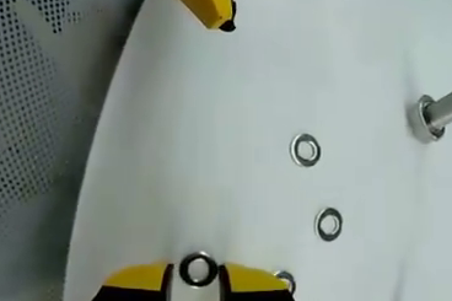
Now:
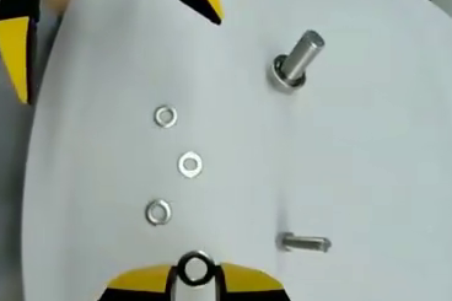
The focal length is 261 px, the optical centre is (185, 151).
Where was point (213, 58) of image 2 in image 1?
[357, 79]
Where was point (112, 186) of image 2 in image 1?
[222, 244]
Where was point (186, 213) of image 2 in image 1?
[312, 288]
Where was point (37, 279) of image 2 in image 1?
out of view
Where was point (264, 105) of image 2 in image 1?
[405, 153]
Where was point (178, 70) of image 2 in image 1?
[321, 86]
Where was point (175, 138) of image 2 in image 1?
[315, 184]
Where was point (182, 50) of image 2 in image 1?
[323, 60]
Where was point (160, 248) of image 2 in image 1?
out of view
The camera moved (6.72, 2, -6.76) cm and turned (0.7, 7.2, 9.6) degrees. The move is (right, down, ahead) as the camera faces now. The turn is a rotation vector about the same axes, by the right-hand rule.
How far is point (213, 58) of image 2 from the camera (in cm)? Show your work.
Same point in image 1: (357, 79)
Lens distortion: too large to triangulate
Estimated depth ≈ 23.5 cm
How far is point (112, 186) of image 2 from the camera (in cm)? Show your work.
Same point in image 1: (222, 244)
Lens distortion: too large to triangulate
Estimated depth ≈ 19.6 cm
